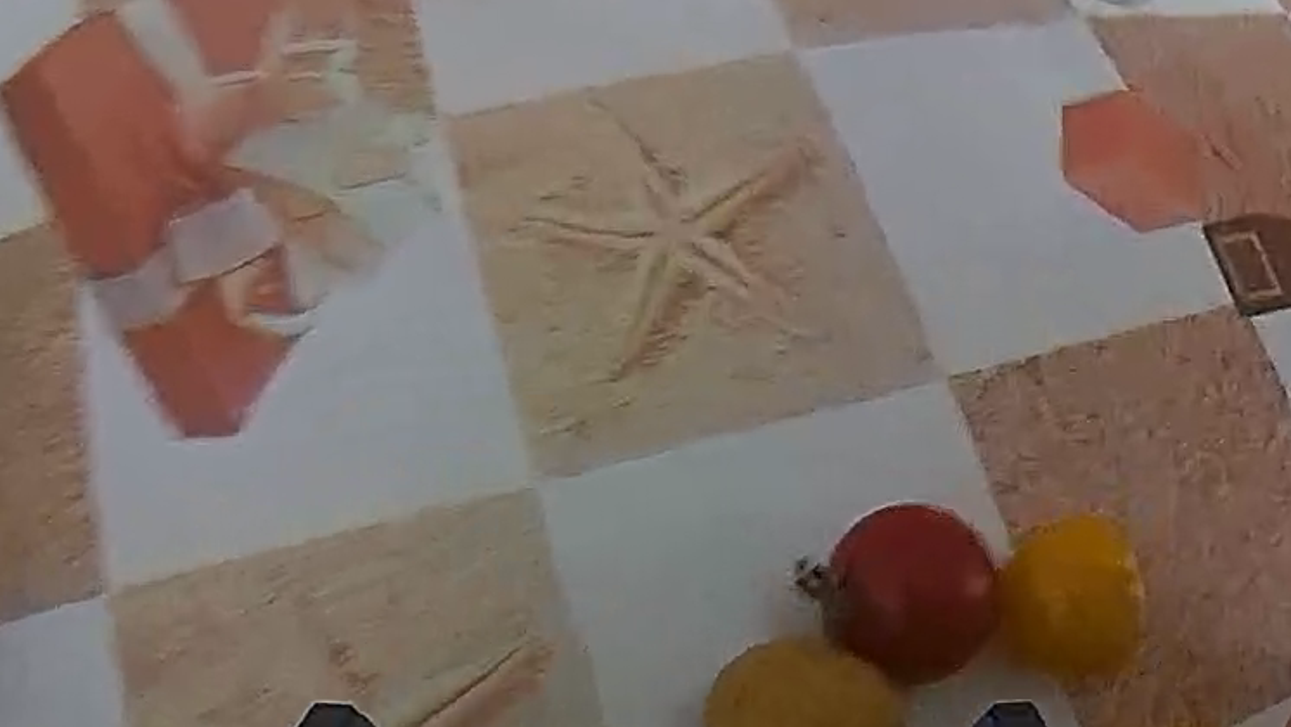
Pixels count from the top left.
If the image is split into two equal columns numbered 0 and 1 from the right, which holds the red tomato at column 909, row 591, column 1 or column 0?
column 0

If a hand at the photo's centre retreats from the red tomato at column 909, row 591, does it go right or left?
left

Using screen coordinates where y increases downward, is the dy needed to move a cursor from the red tomato at column 909, row 591 to the small yellow fruit at column 803, row 724 negative or positive?
positive

